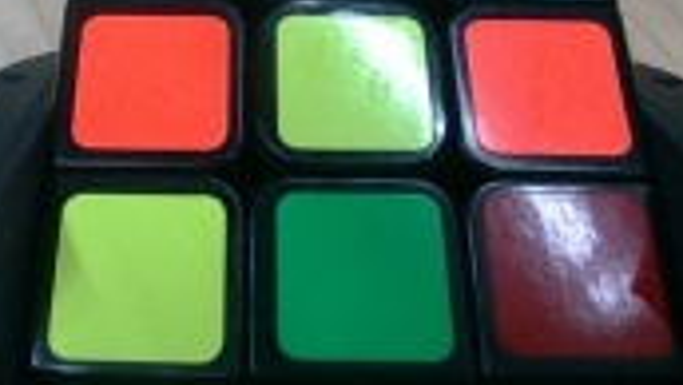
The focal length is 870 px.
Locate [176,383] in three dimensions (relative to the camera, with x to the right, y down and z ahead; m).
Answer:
(-0.012, 0.013, 0.063)

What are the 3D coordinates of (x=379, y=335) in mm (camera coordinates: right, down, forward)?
(2, 10, 65)

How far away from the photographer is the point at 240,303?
6.4cm

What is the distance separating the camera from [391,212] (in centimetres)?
6.8

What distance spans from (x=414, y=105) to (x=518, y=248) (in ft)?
0.045

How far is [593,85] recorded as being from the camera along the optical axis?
7.5cm

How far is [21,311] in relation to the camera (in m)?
0.069

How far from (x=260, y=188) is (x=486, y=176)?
18mm

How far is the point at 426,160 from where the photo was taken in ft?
0.230

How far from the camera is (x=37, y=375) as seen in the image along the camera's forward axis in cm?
6.2

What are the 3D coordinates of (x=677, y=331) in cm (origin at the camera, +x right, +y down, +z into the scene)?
(2.5, 1.0, 7.1)

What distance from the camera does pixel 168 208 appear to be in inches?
2.58

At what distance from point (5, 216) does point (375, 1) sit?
0.036 metres

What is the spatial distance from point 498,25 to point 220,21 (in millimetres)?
24

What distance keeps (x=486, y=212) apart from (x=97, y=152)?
3.1 centimetres

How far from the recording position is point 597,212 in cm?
7.2

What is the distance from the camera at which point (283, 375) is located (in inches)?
2.49
